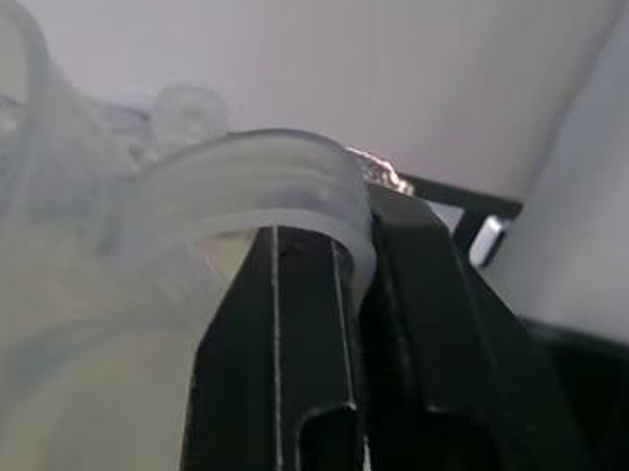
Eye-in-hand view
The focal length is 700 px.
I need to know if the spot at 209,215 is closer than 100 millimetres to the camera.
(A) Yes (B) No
A
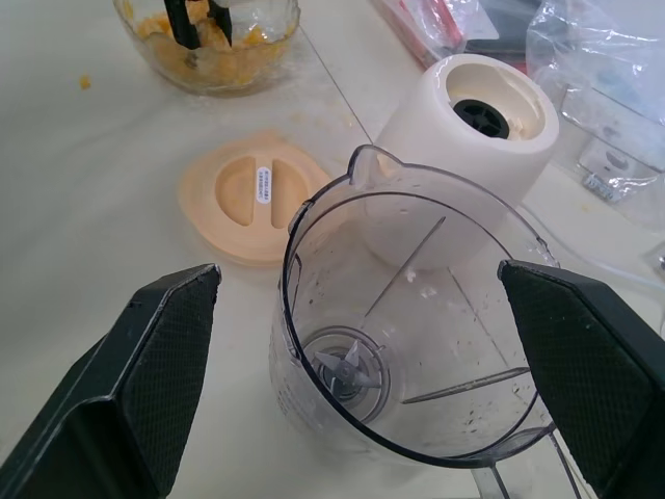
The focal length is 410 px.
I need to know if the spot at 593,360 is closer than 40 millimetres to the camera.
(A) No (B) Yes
A
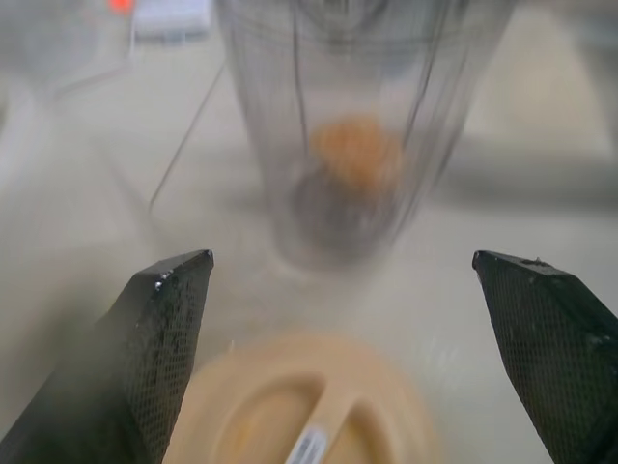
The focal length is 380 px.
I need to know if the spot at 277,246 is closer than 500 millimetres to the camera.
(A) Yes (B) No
A
